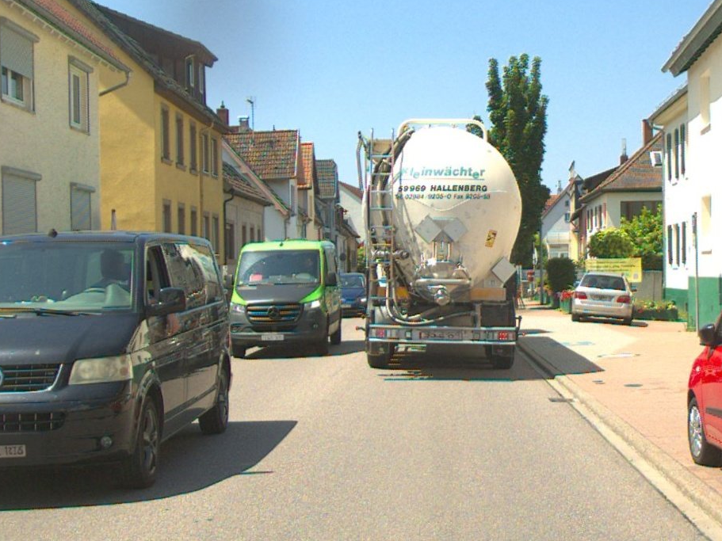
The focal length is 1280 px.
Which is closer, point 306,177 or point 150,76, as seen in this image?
point 150,76

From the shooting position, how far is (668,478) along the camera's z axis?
9.84 metres

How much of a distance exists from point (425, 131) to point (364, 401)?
5017mm

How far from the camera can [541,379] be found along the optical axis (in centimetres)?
1962

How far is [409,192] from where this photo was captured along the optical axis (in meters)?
19.3

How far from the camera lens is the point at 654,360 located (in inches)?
852

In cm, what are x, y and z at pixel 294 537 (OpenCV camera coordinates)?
(-40, 155, 781)

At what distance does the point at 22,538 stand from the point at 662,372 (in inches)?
507

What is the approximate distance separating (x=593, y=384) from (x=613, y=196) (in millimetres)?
59336

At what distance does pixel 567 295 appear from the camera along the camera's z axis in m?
43.5

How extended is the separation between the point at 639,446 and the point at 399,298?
328 inches

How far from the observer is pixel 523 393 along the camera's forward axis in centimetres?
1738

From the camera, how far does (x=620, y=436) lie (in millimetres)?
12641

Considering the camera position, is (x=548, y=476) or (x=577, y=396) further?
(x=577, y=396)

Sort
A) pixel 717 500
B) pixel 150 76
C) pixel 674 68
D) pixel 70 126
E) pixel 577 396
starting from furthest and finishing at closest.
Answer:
pixel 150 76, pixel 674 68, pixel 70 126, pixel 577 396, pixel 717 500

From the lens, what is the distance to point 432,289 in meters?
19.2

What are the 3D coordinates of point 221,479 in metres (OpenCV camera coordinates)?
(-1.07, 1.54, 9.96)

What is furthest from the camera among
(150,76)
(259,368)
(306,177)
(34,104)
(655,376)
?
(306,177)

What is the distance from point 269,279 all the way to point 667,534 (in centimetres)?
2086

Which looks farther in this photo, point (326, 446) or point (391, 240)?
point (391, 240)

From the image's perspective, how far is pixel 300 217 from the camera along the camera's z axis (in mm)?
74460

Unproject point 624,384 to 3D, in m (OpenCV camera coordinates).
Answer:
(3.68, 1.51, 17.64)

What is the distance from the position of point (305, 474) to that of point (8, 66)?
17.3m
